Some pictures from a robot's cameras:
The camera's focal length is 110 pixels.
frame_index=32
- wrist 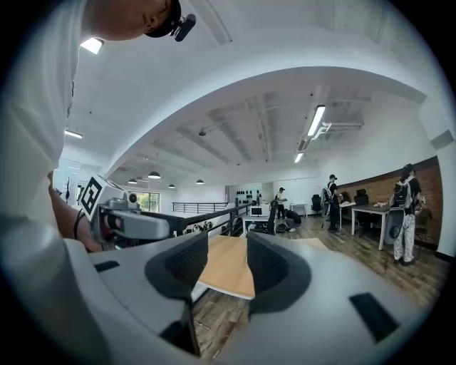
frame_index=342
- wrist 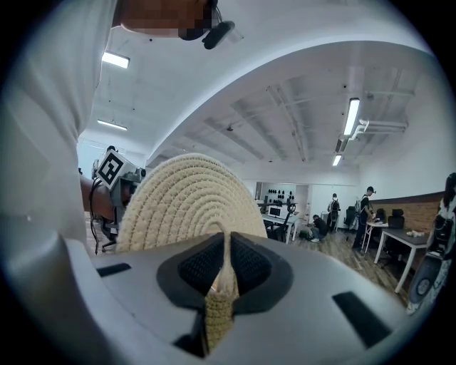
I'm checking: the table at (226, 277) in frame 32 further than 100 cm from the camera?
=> No.
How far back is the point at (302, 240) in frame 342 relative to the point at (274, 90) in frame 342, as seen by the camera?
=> Roughly 82.2 cm.
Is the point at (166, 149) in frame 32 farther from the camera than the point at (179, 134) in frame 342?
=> Yes.
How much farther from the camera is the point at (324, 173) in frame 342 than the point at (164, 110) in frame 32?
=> 319.1 cm.
